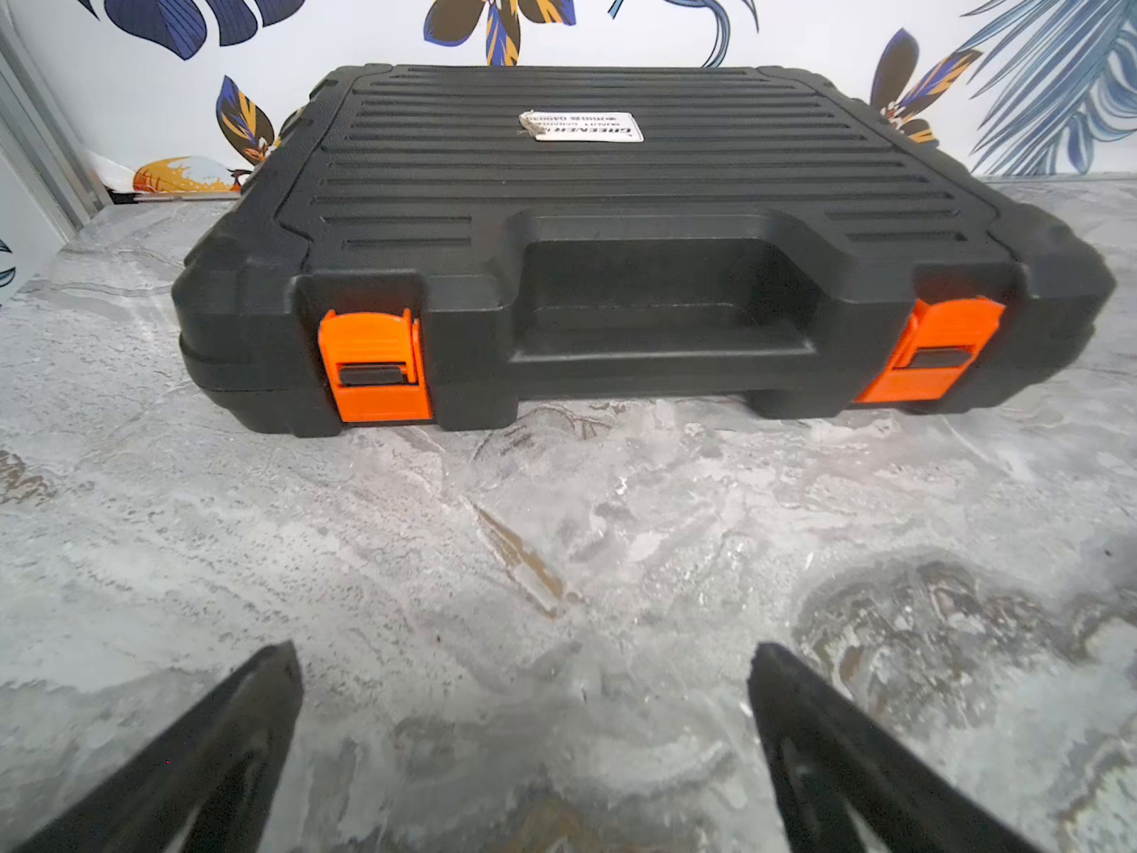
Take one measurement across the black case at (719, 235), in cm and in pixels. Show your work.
Physical span ≈ 34.4 cm
Opposite edges: (187, 256), (1062, 223)
Apparent span = √((1062 − 187)² + (256 − 223)²) = 876 px
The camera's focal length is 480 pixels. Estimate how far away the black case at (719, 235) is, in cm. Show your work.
Distance = focal length × physical span ÷ apparent span = 480 × 34.4 ÷ 876 = 18.8 cm
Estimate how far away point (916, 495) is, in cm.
20.2
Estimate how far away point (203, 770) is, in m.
0.070
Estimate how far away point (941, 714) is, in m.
0.148
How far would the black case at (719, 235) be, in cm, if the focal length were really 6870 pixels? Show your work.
Distance = focal length × physical span ÷ apparent span = 6870 × 34.4 ÷ 876 = 269.8 cm
